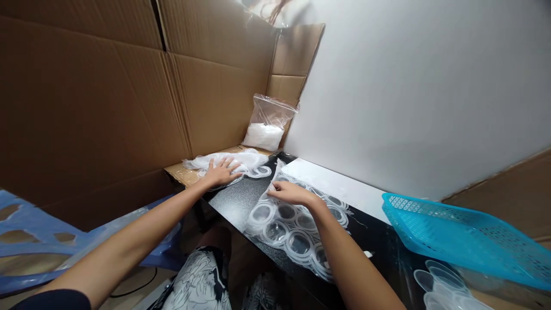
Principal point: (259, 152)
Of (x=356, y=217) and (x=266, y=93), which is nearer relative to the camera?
(x=356, y=217)

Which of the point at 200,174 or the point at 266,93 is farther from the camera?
the point at 266,93

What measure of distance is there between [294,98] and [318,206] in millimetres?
545

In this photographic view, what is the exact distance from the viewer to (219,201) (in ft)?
1.33

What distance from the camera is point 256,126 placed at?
0.64 m

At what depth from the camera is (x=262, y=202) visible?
0.37 metres

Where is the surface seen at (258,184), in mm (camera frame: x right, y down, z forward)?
(-3, 156, 495)

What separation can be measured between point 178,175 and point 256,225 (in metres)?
0.34

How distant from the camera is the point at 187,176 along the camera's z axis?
0.47 meters

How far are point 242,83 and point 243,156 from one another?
1.230 feet

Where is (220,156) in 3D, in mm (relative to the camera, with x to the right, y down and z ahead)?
(-159, 22, 552)

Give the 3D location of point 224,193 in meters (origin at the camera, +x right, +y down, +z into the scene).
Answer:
(-0.113, 0.177, 0.434)

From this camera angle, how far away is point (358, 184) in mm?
562

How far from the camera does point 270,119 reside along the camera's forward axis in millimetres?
590

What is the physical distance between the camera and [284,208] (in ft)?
1.32

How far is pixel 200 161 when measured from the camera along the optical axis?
0.51m

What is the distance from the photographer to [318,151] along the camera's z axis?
1.01 m

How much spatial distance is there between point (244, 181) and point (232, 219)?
0.540 ft

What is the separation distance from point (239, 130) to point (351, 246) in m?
0.62

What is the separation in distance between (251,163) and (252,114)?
0.30 m
